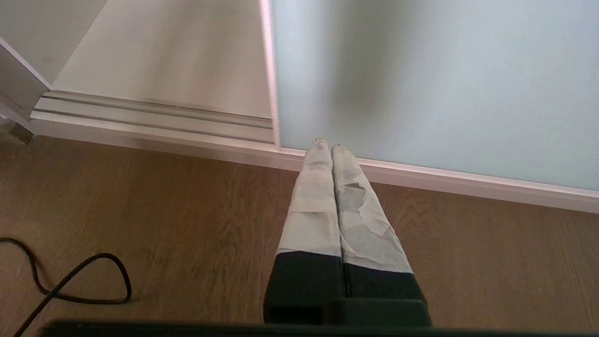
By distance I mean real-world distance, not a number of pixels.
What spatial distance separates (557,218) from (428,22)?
2.204 feet

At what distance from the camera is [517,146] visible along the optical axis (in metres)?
0.563

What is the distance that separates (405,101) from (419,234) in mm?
347

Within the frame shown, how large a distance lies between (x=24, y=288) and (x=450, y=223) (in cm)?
91.8

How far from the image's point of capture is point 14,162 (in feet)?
2.326

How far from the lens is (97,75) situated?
74.1 cm

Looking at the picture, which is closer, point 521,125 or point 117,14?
point 521,125

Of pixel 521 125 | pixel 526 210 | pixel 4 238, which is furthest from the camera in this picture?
pixel 526 210

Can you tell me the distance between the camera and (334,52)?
420 mm

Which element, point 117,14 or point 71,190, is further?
point 117,14

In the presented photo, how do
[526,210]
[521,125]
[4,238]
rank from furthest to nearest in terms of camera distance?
[526,210] > [4,238] > [521,125]

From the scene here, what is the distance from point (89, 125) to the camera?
0.688 metres

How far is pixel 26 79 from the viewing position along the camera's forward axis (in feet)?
2.208

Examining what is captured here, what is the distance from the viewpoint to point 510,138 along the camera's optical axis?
545mm

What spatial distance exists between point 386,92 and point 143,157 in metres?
0.584

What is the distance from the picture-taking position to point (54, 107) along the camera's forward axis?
70.1cm

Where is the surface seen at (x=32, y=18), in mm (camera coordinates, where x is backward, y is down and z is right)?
(-656, -330, -592)

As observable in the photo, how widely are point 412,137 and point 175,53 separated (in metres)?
0.627

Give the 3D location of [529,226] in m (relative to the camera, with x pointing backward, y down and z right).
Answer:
(-0.722, 0.137, 0.550)

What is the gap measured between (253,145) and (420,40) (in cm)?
41.2

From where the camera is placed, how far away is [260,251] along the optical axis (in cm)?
64.8

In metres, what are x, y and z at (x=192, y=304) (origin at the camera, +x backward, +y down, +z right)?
(-0.596, 0.267, -0.218)

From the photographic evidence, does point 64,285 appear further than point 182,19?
No
